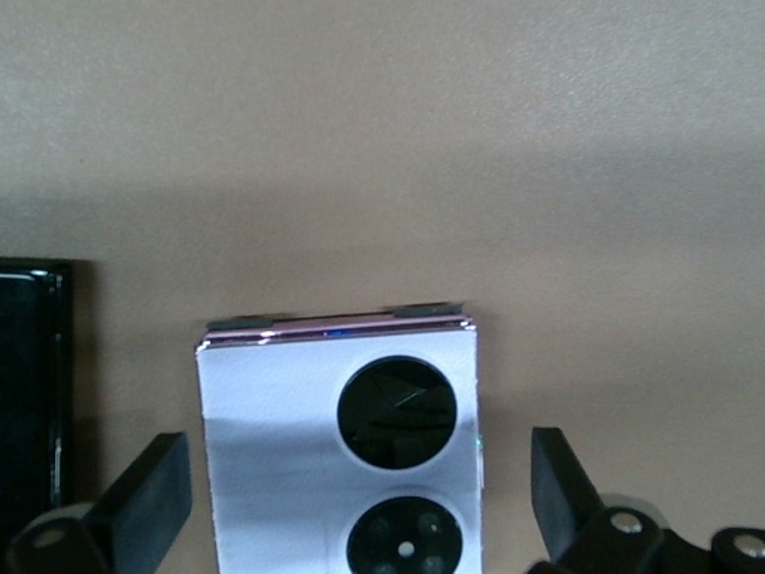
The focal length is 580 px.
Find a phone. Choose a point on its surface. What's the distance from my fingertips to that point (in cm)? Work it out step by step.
Where the fingertips would meet: pixel (363, 441), depth ≈ 16.4 cm
Phone: pixel (340, 418), depth ≈ 15.4 cm
Ahead = object depth − fingertip depth = 15.4 − 16.4 = -1.0 cm
Right of the fingertips ≈ -0.5 cm
Down from the fingertips ≈ -1.0 cm
Distance = √(ahead² + right² + down²) = √((-1.0)² + (-0.5)² + (-1.0)²) = 1.5 cm
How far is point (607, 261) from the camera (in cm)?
16.9
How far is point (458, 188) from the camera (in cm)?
16.3
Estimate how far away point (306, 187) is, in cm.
15.9
